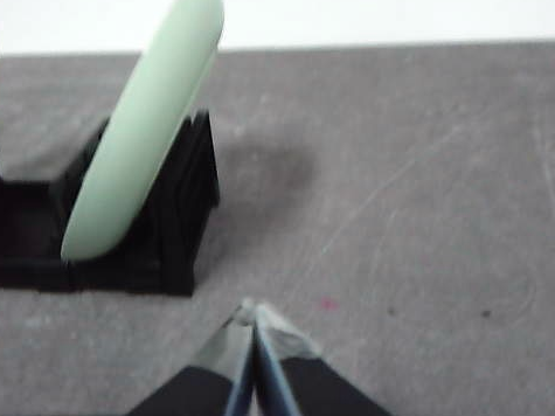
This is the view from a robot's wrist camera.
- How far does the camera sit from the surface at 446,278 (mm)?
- 332 millimetres
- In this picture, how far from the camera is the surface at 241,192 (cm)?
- 43.0 centimetres
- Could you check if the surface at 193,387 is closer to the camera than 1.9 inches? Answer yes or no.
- No
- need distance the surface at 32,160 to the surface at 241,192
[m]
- 0.218 metres
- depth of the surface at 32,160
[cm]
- 49.7 centimetres
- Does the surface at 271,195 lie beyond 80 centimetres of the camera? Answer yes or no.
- No
